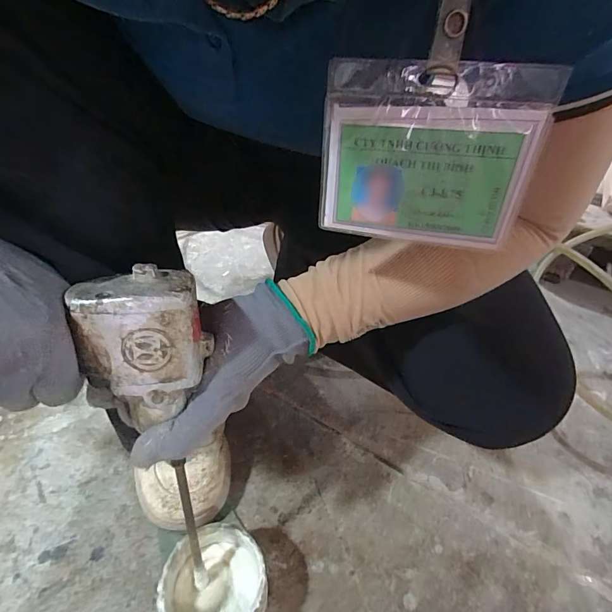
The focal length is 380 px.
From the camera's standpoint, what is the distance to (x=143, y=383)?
215 mm

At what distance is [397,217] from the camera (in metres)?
0.200

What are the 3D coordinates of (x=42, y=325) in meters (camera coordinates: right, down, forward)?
(-0.131, 0.010, 0.187)

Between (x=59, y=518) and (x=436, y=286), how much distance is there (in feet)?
1.377

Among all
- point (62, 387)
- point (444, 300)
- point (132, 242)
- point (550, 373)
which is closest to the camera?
point (62, 387)

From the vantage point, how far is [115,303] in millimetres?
197

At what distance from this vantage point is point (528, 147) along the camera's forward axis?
0.559 feet

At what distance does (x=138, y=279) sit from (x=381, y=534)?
1.104 ft

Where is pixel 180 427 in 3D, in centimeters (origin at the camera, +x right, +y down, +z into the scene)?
(-7.6, 7.3, 22.6)

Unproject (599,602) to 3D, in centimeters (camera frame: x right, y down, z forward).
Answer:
(26.4, 26.7, 33.8)

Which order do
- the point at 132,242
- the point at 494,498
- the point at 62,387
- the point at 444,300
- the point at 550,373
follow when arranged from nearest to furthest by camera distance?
1. the point at 62,387
2. the point at 132,242
3. the point at 444,300
4. the point at 550,373
5. the point at 494,498

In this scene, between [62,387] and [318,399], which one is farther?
[318,399]

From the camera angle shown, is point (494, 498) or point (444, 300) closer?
point (444, 300)

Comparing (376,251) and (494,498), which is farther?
(494,498)

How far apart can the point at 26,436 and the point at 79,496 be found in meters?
0.113

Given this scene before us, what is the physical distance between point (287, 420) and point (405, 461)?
0.483 feet

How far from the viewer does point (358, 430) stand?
1.514 feet

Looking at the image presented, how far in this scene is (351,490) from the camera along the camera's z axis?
40.5 cm

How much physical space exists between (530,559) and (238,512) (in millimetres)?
287

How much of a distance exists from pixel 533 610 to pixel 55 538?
1.456ft

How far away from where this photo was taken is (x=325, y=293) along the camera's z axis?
256 millimetres

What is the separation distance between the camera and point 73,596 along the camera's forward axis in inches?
12.83

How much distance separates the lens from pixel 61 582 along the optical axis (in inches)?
13.14
